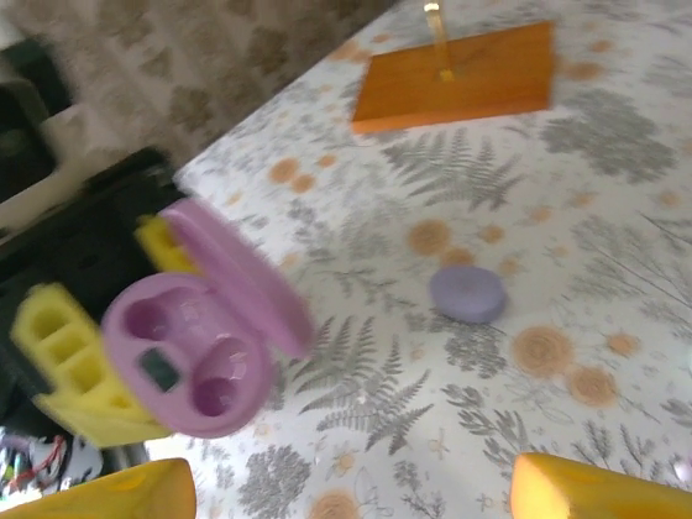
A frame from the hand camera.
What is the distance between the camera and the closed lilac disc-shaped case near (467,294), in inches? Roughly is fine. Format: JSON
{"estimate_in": 15}
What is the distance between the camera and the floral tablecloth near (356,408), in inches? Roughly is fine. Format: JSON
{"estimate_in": 15}
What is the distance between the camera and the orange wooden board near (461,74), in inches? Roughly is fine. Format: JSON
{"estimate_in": 21}
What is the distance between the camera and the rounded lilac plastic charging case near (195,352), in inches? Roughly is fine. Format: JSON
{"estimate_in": 6}
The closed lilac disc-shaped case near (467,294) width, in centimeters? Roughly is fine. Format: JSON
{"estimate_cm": 6}
